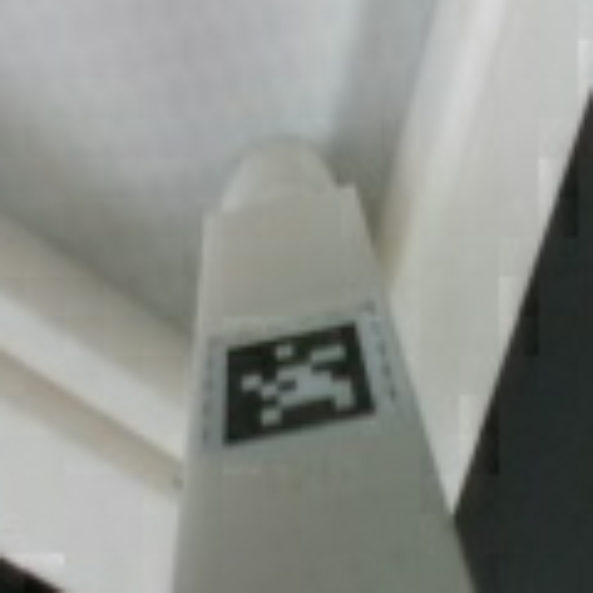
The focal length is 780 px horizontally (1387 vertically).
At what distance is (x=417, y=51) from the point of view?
184 mm

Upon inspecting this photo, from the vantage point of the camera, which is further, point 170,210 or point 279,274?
point 170,210

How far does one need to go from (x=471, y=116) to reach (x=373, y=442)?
75mm

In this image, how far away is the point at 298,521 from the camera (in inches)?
3.47

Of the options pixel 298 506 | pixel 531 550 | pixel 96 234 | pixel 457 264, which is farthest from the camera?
pixel 531 550

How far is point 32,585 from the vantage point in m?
0.204

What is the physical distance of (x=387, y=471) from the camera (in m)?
0.093

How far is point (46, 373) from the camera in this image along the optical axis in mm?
164

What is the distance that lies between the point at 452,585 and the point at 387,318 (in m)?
0.046

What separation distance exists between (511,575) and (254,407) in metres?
0.130

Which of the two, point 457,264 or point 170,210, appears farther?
point 170,210

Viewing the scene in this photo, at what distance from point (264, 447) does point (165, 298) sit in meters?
0.096

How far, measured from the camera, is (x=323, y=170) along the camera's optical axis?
0.601 ft

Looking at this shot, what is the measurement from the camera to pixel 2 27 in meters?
0.177

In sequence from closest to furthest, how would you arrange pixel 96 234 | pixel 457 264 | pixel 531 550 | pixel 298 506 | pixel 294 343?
pixel 298 506 < pixel 294 343 < pixel 457 264 < pixel 96 234 < pixel 531 550

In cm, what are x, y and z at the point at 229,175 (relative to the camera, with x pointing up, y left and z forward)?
(1.6, 1.6, 18.7)

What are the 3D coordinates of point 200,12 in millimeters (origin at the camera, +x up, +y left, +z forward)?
(36, 22, 179)

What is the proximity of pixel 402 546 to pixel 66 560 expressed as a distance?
0.110 metres

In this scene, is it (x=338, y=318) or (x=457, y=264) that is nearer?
(x=338, y=318)

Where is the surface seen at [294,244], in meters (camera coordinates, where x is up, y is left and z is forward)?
(0.005, 0.000, 0.144)

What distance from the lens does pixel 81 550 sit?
0.171 metres

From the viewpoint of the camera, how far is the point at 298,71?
183mm

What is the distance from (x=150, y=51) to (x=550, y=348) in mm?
109
